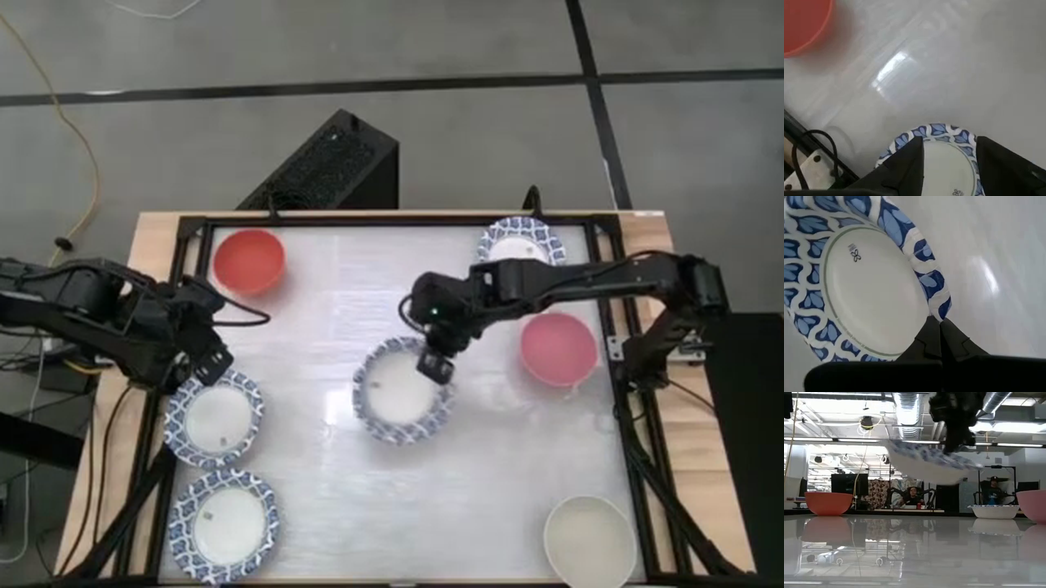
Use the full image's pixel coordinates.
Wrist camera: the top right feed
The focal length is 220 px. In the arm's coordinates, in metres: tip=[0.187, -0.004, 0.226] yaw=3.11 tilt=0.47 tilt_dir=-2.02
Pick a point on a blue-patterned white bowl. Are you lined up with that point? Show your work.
Blue-patterned white bowl: at (944, 170)
Spot straight below the gripper: (909, 133)
Gap right in the picture ≈ 0.055 m
Gap up in the picture ≈ -0.059 m
Picture right, in the arm's axes = (cos(yaw), sin(yaw)) = (cos(3.11), sin(3.11)) = (-1.000, 0.032)
Picture up, in the arm's axes = (-sin(yaw), cos(yaw)) = (-0.032, -1.000)
Move = gap right * picture right + gap up * picture up = 0.055 * (-1.000, 0.032) + (-0.059) * (-0.032, -1.000) = (-0.053, 0.061) m
Target = tip + move = (0.187, -0.004) + (-0.053, 0.061) = (0.134, 0.057) m
Distance to move = sqrt((-0.053)^2 + 0.061^2) = 0.081 m
Lined up (within 0.02 m)? 0.081 >= 0.02, so no
